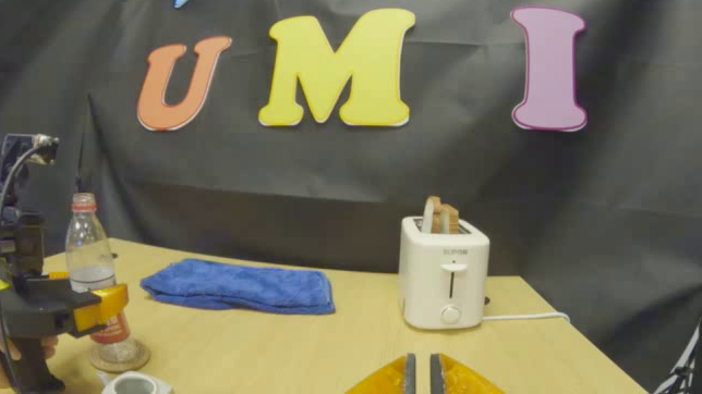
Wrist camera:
Given the wooden table at pixel x=292, y=368 and the folded blue cloth at pixel x=238, y=286, the farther one from the lens is the folded blue cloth.
Between the surface at x=224, y=109 and the white toaster at pixel x=443, y=272, the one lying at greater depth is the surface at x=224, y=109.
The estimated depth of the surface at x=448, y=293 from the camera is 19 inches.
A straight line from the white toaster at pixel x=443, y=272 to the wooden table at pixel x=292, y=368 would be 10 inches long.
